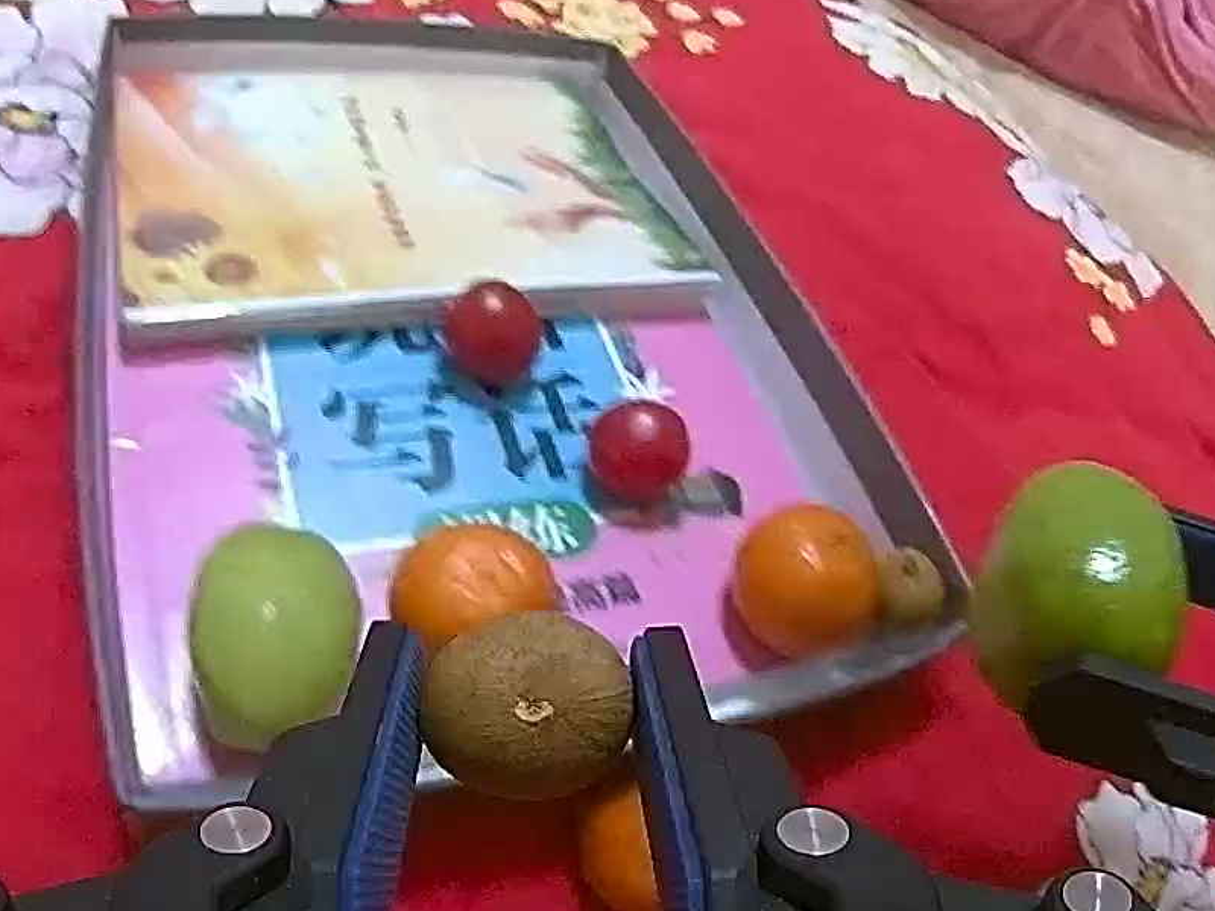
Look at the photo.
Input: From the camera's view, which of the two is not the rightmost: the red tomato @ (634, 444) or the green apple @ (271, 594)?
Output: the green apple
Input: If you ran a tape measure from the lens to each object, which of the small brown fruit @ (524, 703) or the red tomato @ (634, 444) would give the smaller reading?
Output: the small brown fruit
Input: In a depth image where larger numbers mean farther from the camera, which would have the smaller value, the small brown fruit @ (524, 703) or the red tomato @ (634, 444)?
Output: the small brown fruit
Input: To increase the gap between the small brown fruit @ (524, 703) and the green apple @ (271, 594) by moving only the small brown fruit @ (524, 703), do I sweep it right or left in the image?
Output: right
